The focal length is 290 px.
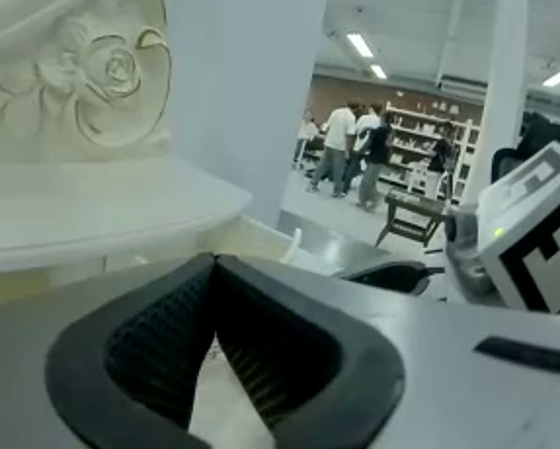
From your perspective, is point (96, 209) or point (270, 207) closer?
point (96, 209)

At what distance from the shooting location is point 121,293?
0.082m

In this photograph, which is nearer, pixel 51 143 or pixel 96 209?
pixel 96 209

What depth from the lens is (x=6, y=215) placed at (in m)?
0.128

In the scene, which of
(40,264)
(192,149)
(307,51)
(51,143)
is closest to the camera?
(40,264)

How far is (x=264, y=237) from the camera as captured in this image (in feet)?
0.966

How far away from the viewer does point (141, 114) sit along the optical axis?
265 millimetres

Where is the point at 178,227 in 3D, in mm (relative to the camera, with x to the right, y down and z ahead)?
(-71, 5, 208)

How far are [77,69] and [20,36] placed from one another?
58 mm

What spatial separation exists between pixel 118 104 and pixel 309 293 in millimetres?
252

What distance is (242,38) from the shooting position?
0.394m

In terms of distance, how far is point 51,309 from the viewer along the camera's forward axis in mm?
65

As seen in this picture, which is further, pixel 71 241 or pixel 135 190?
pixel 135 190

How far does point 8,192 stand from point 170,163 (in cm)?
19.5

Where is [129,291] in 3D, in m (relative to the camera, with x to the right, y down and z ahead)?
(-0.043, 0.022, 0.084)

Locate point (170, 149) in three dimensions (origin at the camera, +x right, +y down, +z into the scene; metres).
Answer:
(-0.137, -0.091, 0.349)

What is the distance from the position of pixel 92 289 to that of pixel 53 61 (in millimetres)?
208

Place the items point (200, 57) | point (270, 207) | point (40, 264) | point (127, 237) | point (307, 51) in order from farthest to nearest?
point (270, 207)
point (307, 51)
point (200, 57)
point (127, 237)
point (40, 264)

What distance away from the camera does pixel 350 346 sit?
0.216ft

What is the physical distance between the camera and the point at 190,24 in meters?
0.287

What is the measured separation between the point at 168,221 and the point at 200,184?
3.93 inches

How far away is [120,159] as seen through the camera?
270 mm

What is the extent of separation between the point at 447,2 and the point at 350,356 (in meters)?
3.711
